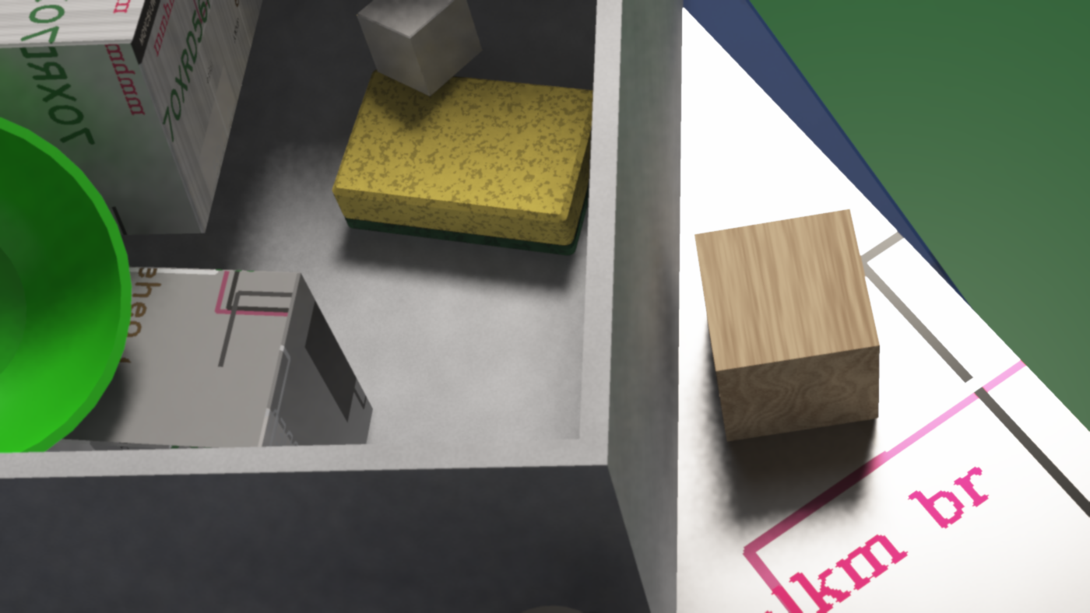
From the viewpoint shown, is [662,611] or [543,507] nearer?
[543,507]

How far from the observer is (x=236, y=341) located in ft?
1.708

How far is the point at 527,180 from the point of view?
0.616 m

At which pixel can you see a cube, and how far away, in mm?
(790, 324), 547 mm

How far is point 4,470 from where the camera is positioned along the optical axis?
16.70 inches

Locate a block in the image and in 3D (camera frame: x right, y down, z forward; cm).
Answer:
[420,40], at (-4.3, -9.2, 61.8)

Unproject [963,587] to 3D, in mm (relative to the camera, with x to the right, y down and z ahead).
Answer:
(128, 86, 550)

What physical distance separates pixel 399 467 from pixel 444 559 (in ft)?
0.182

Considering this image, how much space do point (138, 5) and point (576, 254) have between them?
0.184 m

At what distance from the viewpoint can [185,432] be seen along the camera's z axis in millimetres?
508

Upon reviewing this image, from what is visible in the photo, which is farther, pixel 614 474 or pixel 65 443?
pixel 65 443

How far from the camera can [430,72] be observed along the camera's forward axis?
2.062 ft

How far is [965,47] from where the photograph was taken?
1673 mm

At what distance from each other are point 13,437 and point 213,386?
57 millimetres

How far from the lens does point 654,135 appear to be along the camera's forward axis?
21.37 inches

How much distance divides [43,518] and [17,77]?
14.3 centimetres

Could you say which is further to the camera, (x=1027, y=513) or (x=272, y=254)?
(x=272, y=254)

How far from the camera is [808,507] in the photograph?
57.0 centimetres

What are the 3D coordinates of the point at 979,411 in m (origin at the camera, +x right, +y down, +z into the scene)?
(0.140, 0.034, 0.578)
